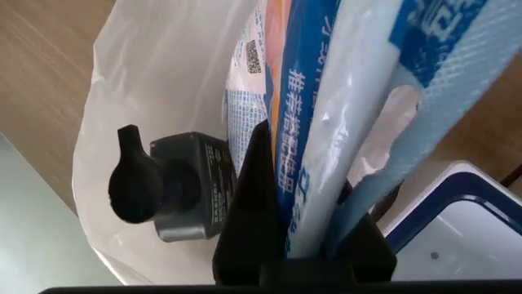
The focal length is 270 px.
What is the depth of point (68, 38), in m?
0.318
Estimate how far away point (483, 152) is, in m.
0.195
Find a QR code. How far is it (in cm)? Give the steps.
Position in the image: (253, 58)
Opposite edges: (249, 41), (255, 73)
Apparent size = sqrt((255 - 249)^2 + (73 - 41)^2) = 33 px
Physical size: about 1.6 cm
Distance = focal length * physical size / apparent size = 270 * 1.6 / 33 = 13.1 cm
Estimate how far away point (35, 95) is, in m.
0.317
